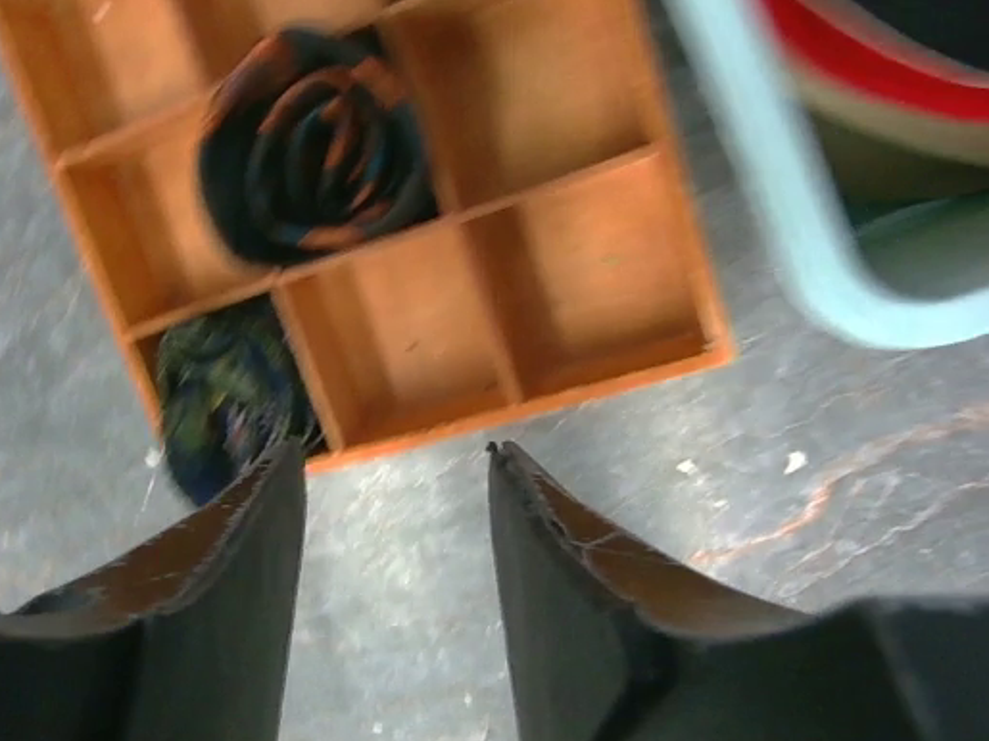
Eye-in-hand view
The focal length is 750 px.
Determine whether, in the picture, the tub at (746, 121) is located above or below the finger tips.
above
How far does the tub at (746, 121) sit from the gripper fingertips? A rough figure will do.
about 13 centimeters
